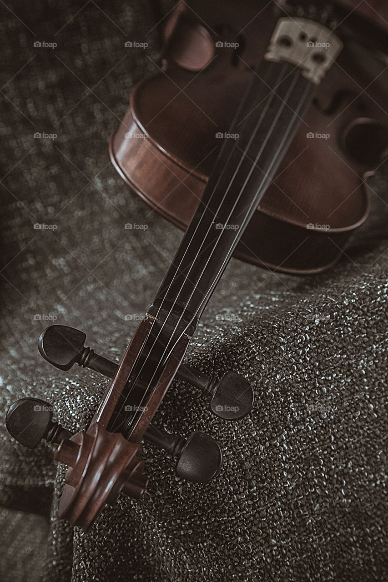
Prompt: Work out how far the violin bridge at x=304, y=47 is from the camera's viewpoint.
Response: 34.3 centimeters

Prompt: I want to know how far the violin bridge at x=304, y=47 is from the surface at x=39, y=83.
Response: 21.4 centimeters

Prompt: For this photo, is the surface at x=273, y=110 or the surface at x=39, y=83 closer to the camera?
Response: The surface at x=273, y=110

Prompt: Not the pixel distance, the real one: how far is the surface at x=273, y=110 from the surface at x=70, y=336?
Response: 16.8 centimeters

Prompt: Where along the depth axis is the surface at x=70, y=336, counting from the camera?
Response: 28.9 centimeters

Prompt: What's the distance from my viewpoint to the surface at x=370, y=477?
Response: 31.5 centimeters

